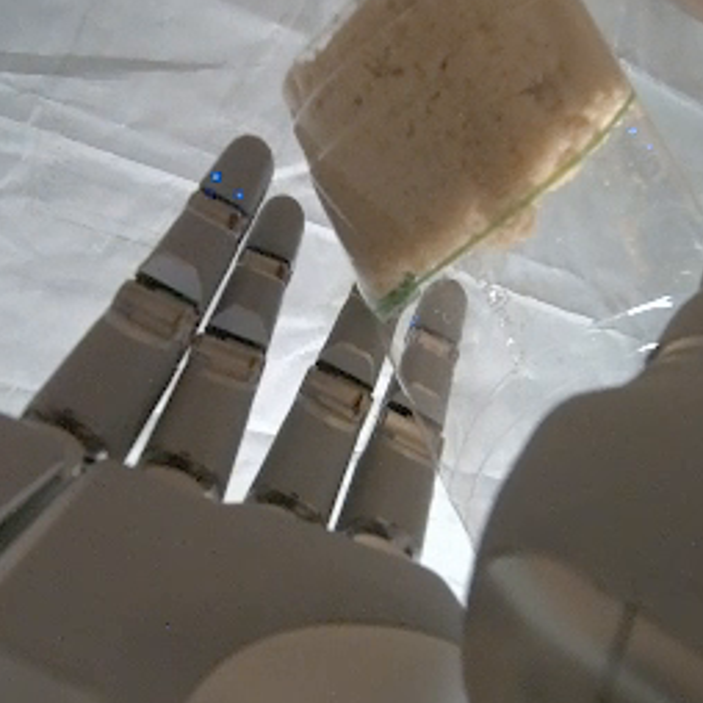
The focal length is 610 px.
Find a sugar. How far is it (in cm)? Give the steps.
Location: (458, 92)
Endpoints: (361, 1), (521, 214)
Size in pixels = sqrt((521 - 361)^2 + (214 - 1)^2) = 266 px
Actual size ≈ 4.7 cm
Distance = focal length * actual size / size in pixels = 610 * 4.7 / 266 = 10.8 cm
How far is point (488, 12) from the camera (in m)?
0.105
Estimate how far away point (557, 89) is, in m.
0.102
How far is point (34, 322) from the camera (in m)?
0.606
